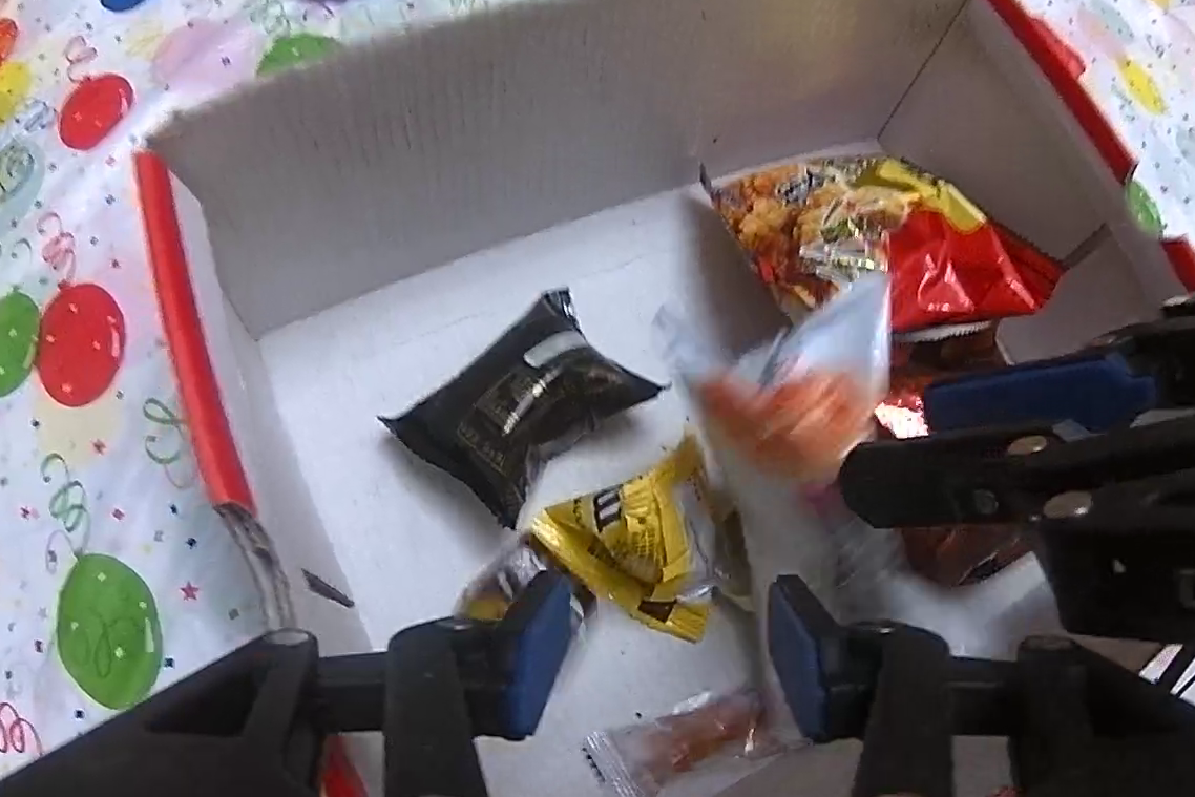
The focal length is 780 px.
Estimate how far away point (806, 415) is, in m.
0.18
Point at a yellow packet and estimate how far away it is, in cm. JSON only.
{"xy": [632, 536], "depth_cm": 20.9}
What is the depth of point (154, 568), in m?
0.21
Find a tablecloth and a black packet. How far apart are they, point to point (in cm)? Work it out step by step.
Tablecloth: at (7, 326), depth ≈ 21.9 cm
Black packet: at (522, 415), depth ≈ 22.3 cm
Offset across the image ≈ 21.6 cm
Depth offset = 22.3 - 21.9 = 0.4 cm
Total distance = sqrt(offset across the image^2 + depth offset^2) = sqrt(21.6^2 + 0.4^2) = 21.6 cm
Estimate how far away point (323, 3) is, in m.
0.30
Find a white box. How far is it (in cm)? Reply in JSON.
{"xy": [585, 116], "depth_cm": 23.3}
